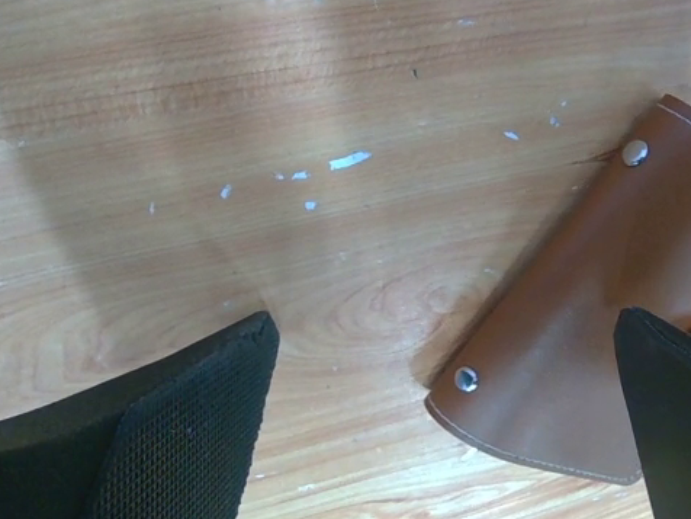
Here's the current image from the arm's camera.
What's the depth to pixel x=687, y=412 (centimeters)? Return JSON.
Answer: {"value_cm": 9.6}
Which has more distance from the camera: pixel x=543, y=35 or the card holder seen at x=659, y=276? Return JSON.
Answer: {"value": "card holder seen at x=659, y=276"}
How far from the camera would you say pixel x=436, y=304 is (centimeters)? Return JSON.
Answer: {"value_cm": 16.3}
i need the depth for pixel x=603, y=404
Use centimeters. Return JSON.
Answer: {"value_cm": 17.0}
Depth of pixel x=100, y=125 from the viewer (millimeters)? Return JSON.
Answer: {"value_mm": 122}
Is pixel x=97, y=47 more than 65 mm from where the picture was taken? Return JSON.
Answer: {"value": true}
